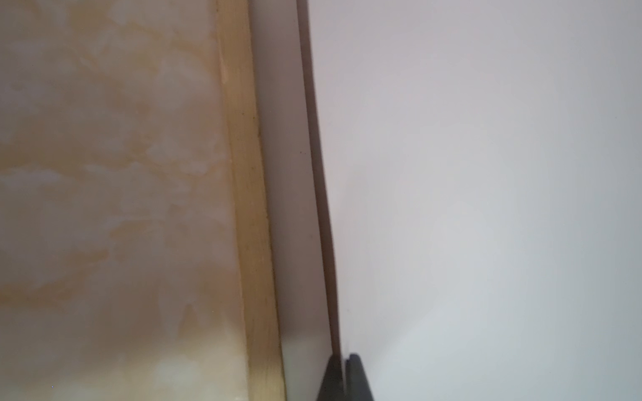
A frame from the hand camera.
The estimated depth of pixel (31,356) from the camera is 11.5 cm.
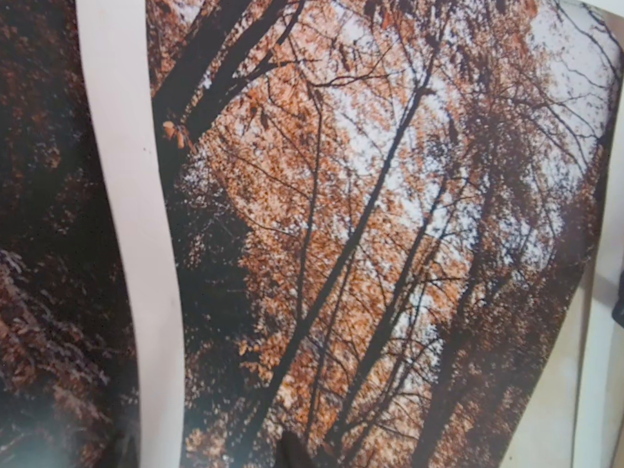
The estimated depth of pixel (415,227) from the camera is 19.9 cm.
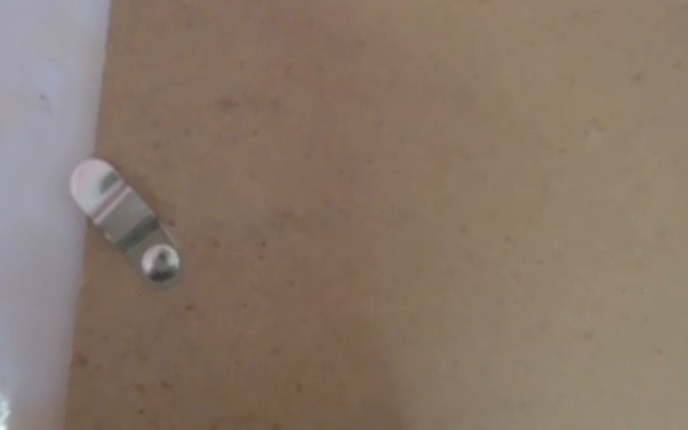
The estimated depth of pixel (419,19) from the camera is 9.2 cm.
